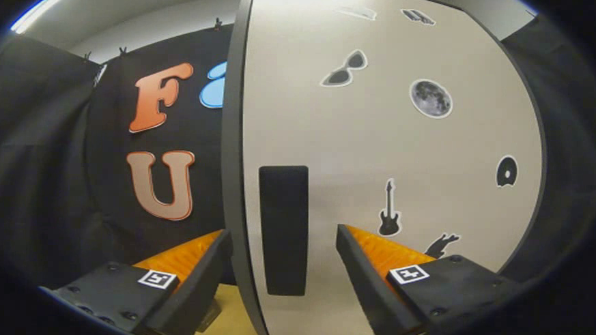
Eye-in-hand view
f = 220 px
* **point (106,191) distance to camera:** 79.1 cm
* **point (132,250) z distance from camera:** 79.1 cm
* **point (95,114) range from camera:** 79.7 cm
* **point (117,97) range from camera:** 81.2 cm
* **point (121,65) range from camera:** 83.1 cm
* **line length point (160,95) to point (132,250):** 85.8 cm
